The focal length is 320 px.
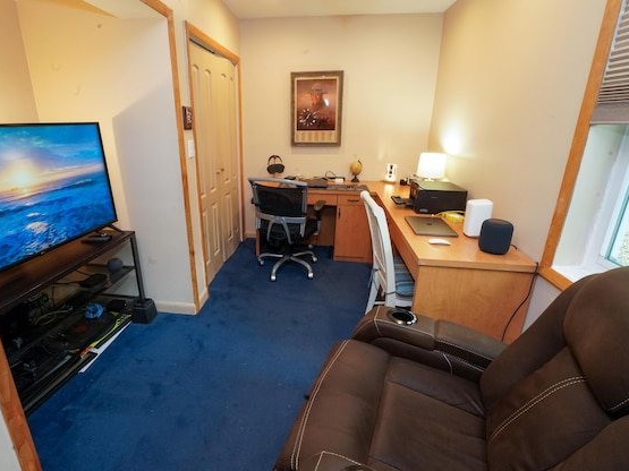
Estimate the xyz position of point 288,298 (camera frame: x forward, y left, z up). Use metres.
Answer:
(2.71, 0.23, -0.54)

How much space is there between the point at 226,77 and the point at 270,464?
3.10 meters

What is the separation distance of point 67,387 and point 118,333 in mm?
476

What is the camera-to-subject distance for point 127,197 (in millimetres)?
2168

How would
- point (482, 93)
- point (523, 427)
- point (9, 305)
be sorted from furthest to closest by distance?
point (482, 93)
point (9, 305)
point (523, 427)

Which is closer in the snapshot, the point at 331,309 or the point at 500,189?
the point at 500,189

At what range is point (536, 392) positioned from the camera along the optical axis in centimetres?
93

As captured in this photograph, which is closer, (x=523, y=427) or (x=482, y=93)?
(x=523, y=427)

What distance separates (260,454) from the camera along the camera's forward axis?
1.41 meters

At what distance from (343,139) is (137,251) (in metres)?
2.43

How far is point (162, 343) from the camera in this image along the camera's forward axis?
209 cm

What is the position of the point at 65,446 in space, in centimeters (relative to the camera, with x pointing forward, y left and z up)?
(140, 114, -96)

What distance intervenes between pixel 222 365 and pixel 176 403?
0.34m

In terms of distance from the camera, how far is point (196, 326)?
228 cm

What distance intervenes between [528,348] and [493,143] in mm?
1468

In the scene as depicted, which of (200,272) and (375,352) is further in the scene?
(200,272)

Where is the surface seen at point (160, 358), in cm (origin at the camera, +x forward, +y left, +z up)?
(196, 98, -78)

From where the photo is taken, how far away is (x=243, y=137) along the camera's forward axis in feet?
12.0

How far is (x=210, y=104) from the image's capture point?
2691mm

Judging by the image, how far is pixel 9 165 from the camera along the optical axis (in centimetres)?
141

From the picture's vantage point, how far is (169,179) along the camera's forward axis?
211 centimetres

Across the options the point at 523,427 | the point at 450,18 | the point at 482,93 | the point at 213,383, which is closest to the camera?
the point at 523,427

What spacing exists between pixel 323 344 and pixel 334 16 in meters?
3.18
